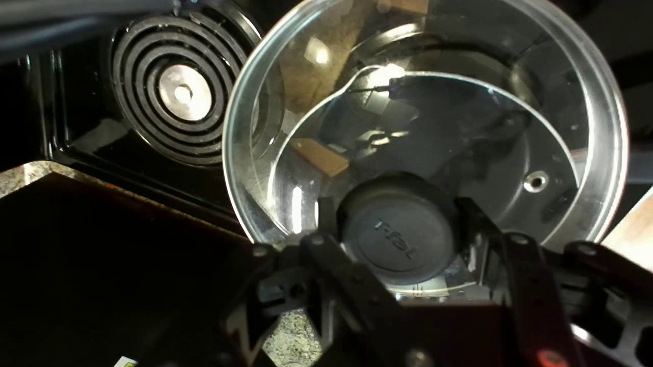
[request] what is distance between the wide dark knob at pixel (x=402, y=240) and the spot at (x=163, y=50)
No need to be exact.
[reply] Roughly 0.29 m.
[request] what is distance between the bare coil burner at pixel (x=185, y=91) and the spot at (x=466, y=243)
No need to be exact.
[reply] Roughly 0.30 m.
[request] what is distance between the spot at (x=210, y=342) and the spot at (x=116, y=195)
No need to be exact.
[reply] Roughly 0.47 m.
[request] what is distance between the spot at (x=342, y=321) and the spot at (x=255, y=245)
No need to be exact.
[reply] Roughly 0.04 m.
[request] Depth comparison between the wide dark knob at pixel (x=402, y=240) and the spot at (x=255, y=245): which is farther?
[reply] It would be the wide dark knob at pixel (x=402, y=240).
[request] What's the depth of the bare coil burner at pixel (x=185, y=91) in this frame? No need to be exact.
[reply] Estimated at 0.35 m.
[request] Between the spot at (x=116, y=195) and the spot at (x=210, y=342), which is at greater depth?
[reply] The spot at (x=116, y=195) is more distant.
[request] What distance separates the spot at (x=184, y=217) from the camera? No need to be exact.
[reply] Maybe 0.49 m.
